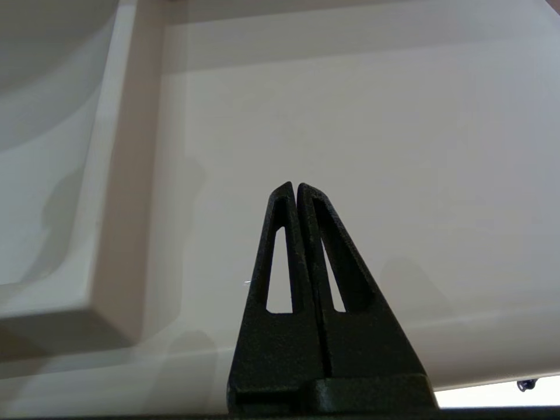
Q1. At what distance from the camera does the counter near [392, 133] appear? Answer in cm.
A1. 28.0 cm

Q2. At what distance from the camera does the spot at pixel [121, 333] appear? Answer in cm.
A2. 19.0 cm

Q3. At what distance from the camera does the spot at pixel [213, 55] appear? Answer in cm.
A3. 34.1 cm

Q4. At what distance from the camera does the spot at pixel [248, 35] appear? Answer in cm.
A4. 35.4 cm

